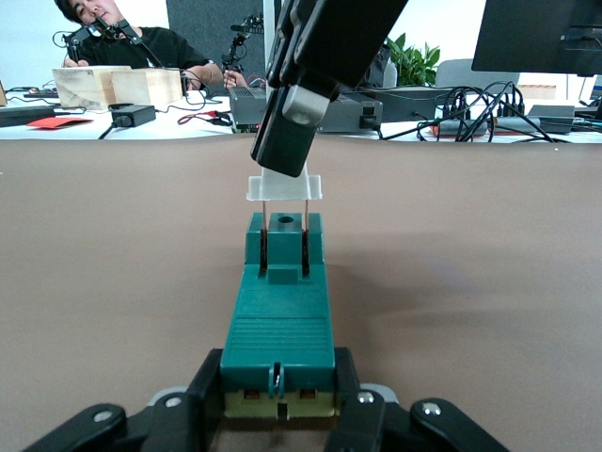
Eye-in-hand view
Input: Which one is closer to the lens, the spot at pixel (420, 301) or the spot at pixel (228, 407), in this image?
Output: The spot at pixel (228, 407).
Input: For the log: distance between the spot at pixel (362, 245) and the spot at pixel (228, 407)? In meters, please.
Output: ~0.167 metres.
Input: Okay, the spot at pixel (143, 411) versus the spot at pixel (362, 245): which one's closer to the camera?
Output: The spot at pixel (143, 411).
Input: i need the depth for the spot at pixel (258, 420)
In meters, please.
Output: ~0.143 metres.
